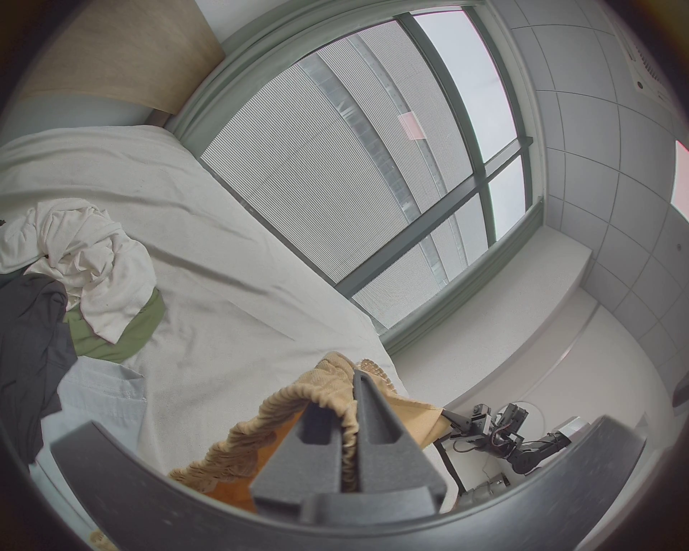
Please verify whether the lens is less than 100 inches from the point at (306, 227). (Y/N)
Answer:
Y.
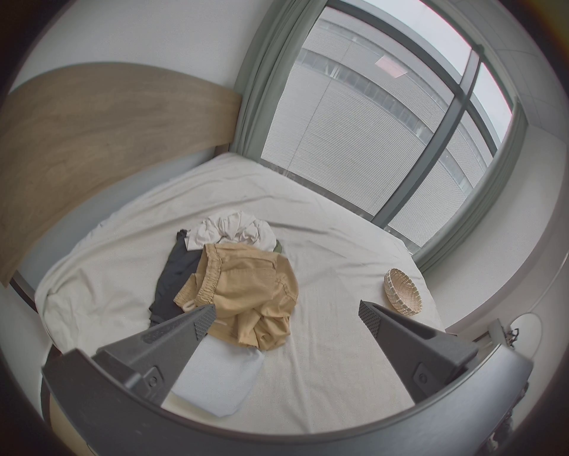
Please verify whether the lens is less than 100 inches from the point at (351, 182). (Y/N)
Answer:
Y.
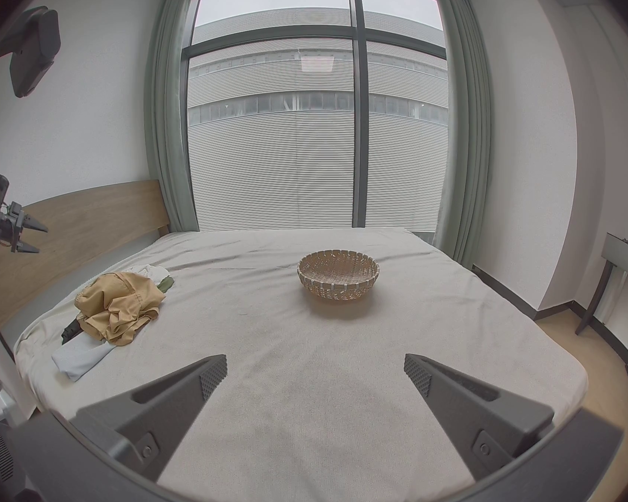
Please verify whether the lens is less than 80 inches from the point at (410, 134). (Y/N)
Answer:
Y.
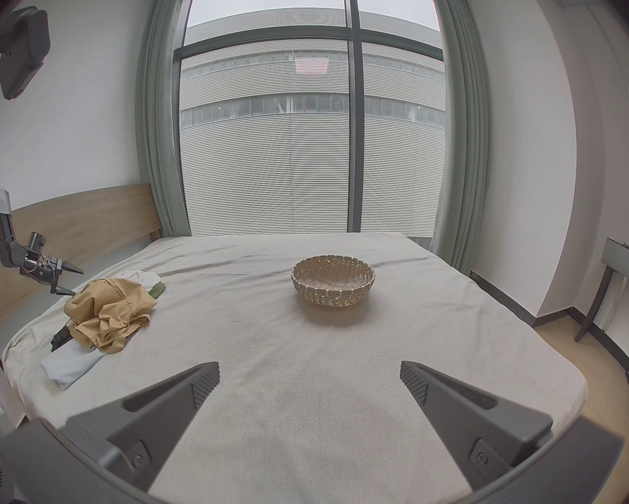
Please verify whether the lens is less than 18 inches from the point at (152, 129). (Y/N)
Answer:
N.
